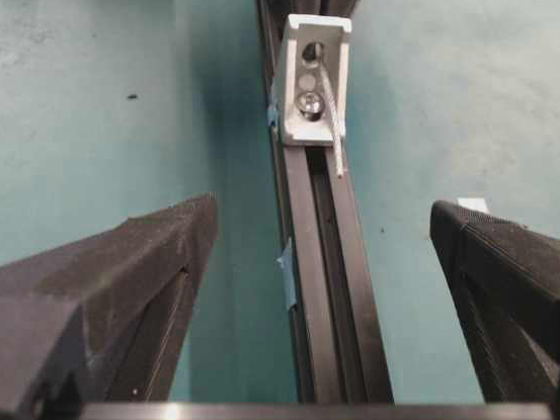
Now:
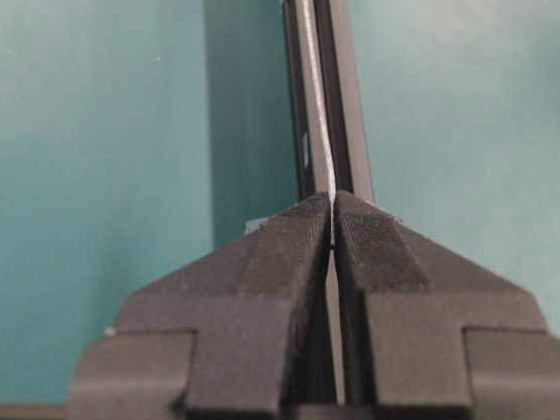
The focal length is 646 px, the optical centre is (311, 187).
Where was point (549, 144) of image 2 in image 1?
out of view
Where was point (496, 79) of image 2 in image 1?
out of view
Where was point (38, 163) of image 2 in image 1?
out of view
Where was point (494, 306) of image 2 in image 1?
on the gripper
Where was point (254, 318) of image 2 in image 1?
moved
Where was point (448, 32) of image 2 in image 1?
hidden
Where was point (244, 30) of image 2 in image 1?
[242, 337]
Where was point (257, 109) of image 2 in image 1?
out of view
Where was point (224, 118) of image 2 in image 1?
out of view
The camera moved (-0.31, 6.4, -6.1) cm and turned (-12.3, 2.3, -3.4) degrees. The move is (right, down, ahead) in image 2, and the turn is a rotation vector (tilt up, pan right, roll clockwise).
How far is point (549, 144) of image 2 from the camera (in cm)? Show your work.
In image 1: out of view, so can't triangulate
Depth ≈ 27.7 cm
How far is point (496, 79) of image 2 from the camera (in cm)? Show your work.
In image 1: out of view, so can't triangulate
Depth ≈ 28.3 cm
